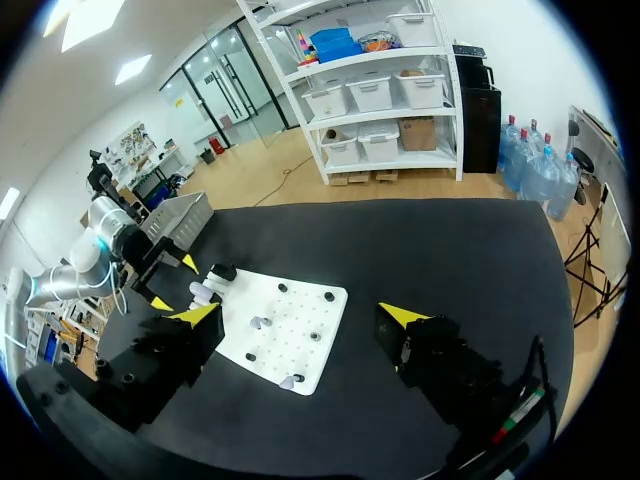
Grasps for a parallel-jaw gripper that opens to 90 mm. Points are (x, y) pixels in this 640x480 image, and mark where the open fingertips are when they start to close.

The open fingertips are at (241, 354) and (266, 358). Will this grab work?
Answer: Yes

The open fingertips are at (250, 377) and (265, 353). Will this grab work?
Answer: No

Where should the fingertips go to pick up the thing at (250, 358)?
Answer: [[251, 368], [254, 348]]

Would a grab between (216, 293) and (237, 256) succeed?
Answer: No

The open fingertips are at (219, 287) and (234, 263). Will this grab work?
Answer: Yes

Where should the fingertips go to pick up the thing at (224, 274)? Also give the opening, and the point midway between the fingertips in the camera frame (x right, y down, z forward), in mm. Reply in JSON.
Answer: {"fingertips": [[221, 288], [232, 262]], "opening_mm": 62, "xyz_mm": [-156, 82, 387]}

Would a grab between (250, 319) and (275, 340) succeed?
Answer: Yes

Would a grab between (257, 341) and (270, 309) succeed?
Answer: Yes

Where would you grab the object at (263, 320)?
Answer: [[263, 311], [263, 342]]

